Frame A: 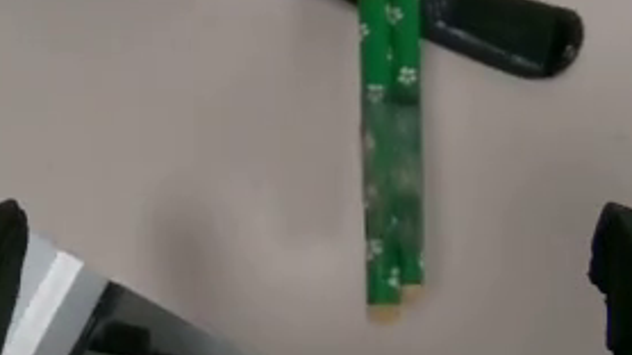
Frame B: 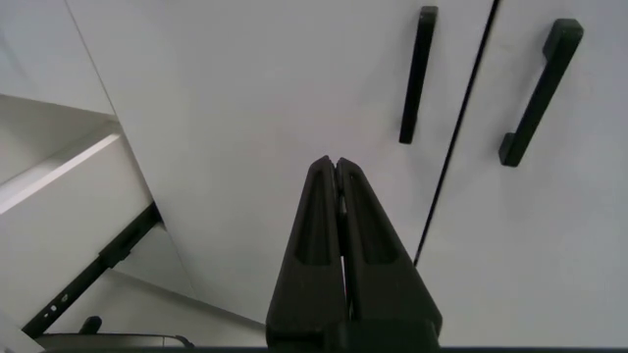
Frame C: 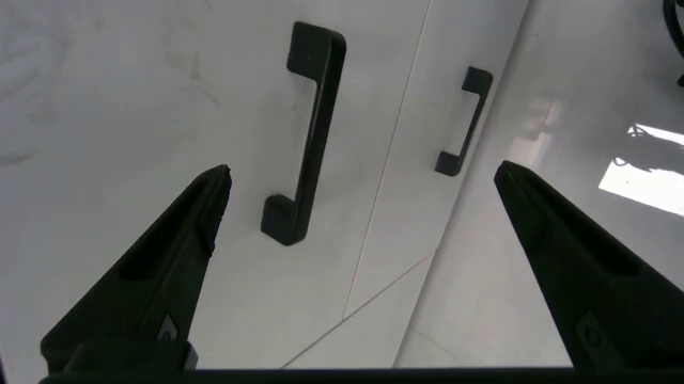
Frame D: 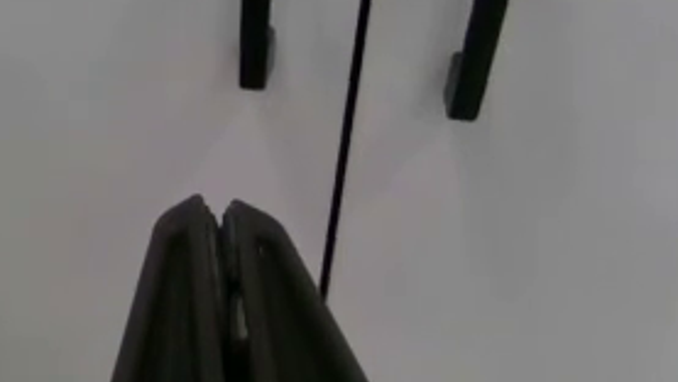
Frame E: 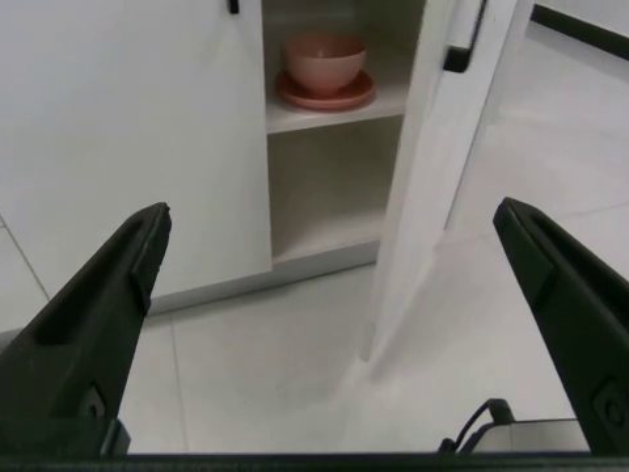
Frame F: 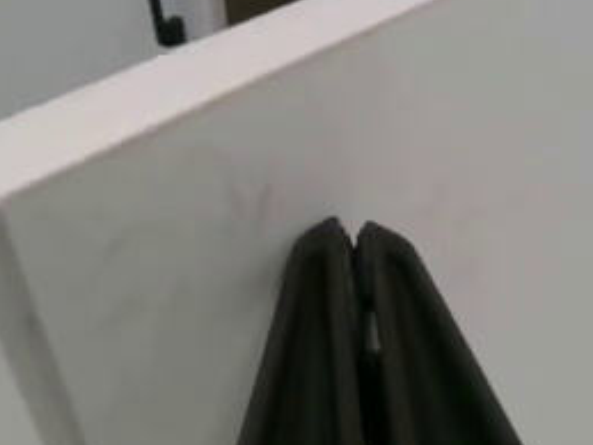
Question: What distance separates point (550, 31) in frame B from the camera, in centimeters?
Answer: 19.3 centimeters

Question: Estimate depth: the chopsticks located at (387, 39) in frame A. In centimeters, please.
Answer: 17.6 centimeters

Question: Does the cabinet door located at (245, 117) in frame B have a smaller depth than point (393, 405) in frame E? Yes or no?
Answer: yes

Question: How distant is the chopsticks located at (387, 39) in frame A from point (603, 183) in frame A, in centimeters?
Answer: 7.1 centimeters

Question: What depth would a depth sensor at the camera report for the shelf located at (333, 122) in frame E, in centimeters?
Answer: 68.3 centimeters

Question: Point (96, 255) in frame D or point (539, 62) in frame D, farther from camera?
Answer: point (96, 255) in frame D

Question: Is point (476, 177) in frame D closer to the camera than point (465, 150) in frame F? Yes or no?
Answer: no

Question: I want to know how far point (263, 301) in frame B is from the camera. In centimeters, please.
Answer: 54.6 centimeters

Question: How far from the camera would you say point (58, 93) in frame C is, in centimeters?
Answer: 9.4 centimeters

